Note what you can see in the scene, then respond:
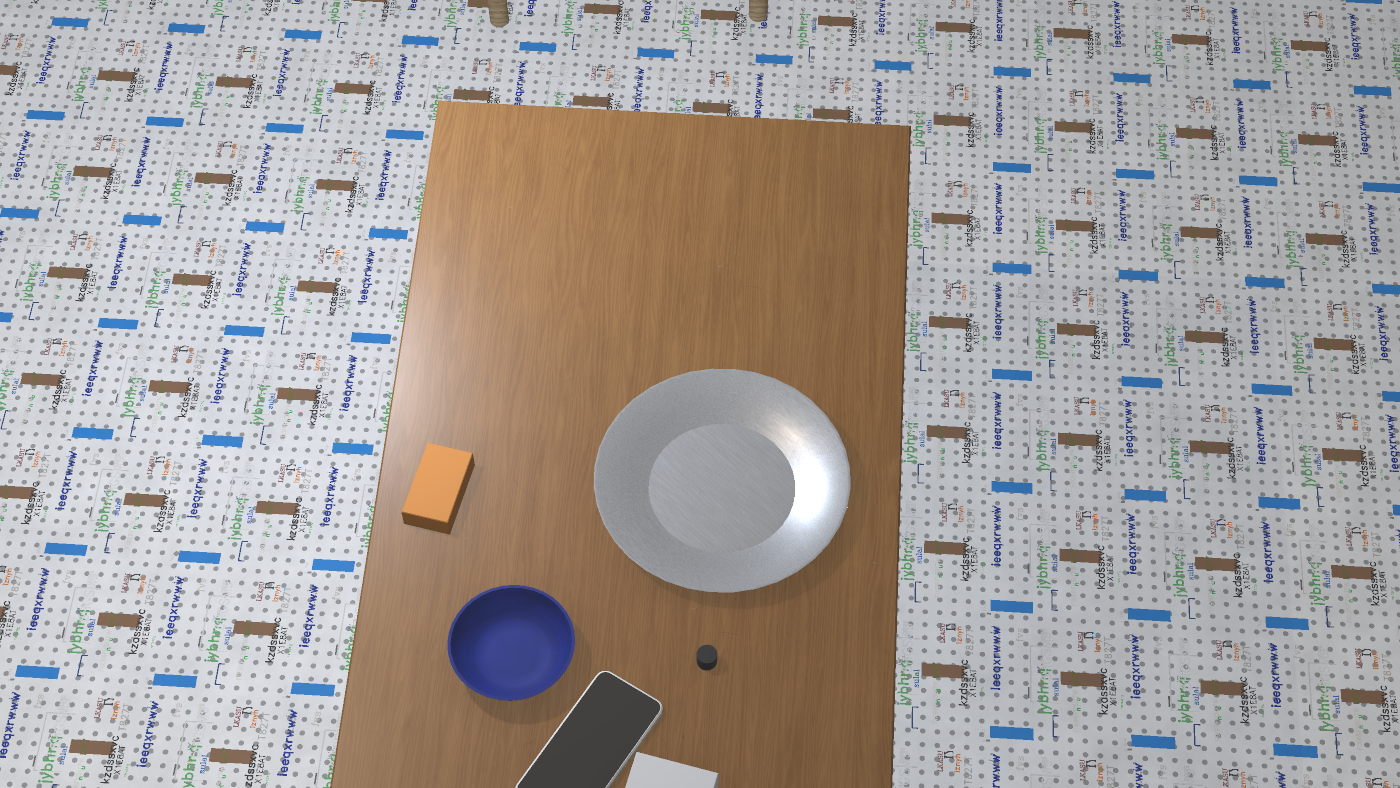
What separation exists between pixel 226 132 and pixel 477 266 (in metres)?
1.039

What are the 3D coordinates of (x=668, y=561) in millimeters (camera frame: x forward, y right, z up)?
(2319, -30, -161)

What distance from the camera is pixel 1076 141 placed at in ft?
11.210

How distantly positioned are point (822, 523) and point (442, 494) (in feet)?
1.217

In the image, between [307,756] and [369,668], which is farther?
[307,756]

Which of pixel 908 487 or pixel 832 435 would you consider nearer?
pixel 832 435

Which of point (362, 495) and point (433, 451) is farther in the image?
point (362, 495)

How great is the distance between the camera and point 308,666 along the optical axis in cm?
299.2

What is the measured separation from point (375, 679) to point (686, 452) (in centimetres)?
38.1

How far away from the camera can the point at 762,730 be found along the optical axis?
2243mm

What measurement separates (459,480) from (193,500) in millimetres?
871

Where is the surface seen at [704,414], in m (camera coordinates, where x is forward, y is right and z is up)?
(2.413, 0.005, -0.021)

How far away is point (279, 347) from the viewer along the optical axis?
3237 mm

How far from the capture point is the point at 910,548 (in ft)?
10.098

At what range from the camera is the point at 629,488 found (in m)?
2.366

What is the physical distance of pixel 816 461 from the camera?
2379 mm

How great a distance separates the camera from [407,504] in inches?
92.11
